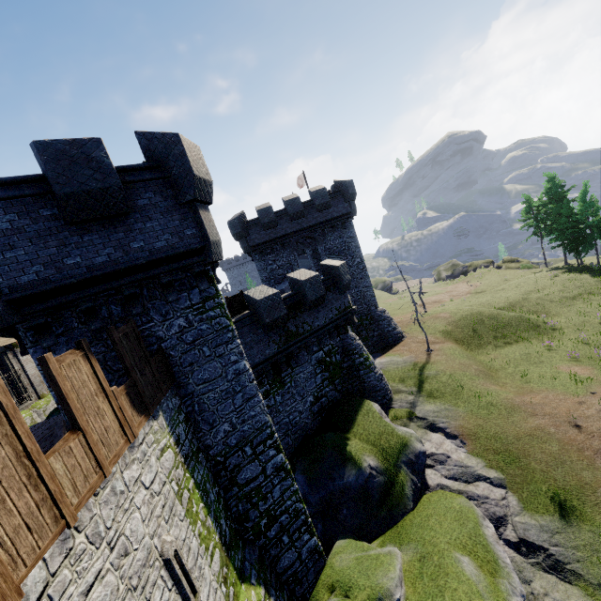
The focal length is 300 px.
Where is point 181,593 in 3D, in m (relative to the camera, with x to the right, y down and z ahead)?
(-2.25, 5.57, 5.70)

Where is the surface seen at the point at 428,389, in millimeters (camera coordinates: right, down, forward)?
(8478, 5869, 19875)

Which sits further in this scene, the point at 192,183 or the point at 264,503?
the point at 264,503

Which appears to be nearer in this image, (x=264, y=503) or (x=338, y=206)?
(x=264, y=503)

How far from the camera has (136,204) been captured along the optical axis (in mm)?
8148

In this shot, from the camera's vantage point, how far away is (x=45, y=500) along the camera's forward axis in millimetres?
3797

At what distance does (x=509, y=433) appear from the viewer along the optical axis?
588 inches

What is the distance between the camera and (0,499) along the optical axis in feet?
10.8

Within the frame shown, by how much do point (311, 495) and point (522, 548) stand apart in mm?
8588

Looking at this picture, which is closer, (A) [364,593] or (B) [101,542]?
(B) [101,542]

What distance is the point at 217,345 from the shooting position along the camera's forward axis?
31.8ft

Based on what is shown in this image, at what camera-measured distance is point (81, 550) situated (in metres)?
4.04

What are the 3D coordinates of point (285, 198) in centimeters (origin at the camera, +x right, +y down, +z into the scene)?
(-137, -902, 2659)

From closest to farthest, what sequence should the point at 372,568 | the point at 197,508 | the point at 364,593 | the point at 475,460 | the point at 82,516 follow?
the point at 82,516 < the point at 197,508 < the point at 364,593 < the point at 372,568 < the point at 475,460

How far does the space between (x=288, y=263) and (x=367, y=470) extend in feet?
59.6

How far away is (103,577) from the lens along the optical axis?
13.9ft

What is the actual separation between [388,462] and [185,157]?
50.3 ft

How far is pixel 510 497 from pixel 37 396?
118 feet

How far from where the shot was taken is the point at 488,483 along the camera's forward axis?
13.3 metres

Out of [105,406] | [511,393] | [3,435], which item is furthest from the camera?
[511,393]

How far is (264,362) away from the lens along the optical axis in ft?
52.3

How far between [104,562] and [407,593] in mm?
9299

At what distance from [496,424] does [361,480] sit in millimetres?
7737
